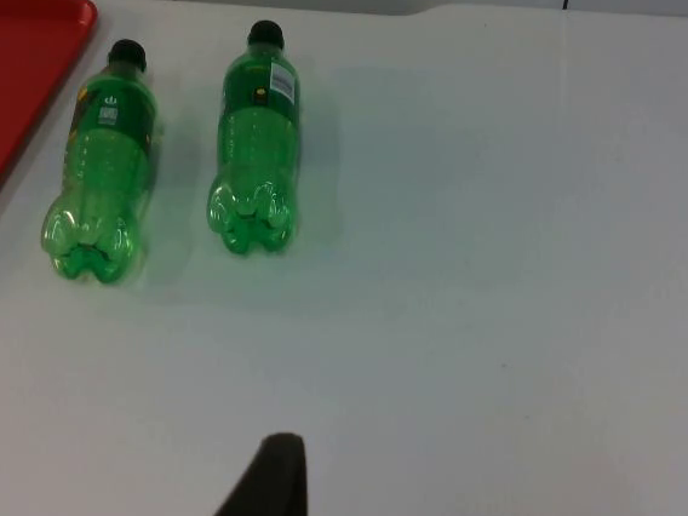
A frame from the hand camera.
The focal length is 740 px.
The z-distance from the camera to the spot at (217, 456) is 0.417 metres.
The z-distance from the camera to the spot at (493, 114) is 0.621 metres.
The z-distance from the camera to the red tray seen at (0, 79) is 0.666 metres.
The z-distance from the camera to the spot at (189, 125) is 0.621 metres.
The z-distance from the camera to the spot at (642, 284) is 0.495 metres.
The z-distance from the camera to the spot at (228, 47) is 0.696 metres.
